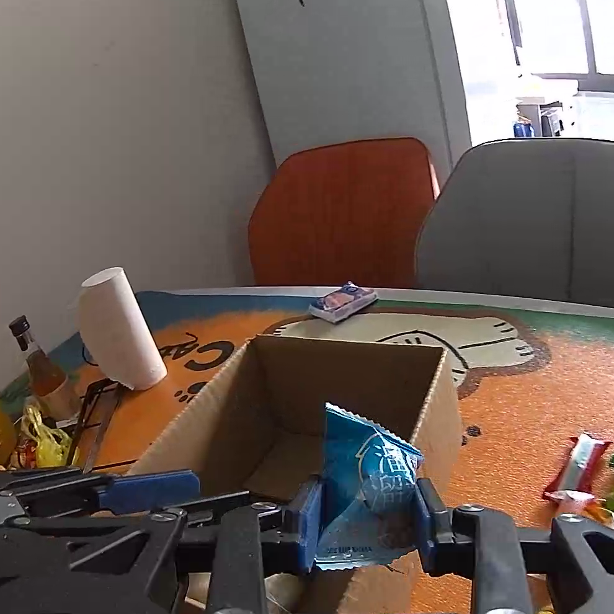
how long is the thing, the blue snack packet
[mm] 44 mm
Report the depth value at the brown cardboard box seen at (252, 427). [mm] 358 mm
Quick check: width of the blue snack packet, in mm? 27 mm
